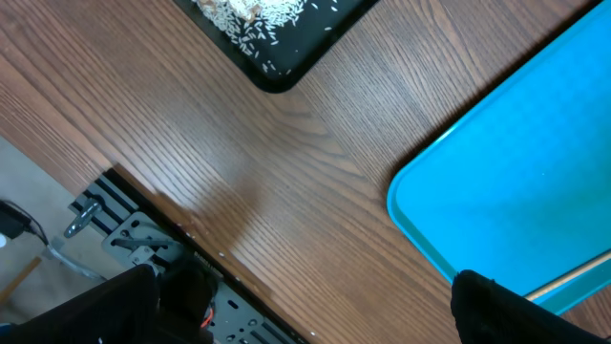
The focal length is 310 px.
> Determine how far the end effector tips are from the black tray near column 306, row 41. Roughly is fine. Don't use digits.
twenty-six centimetres
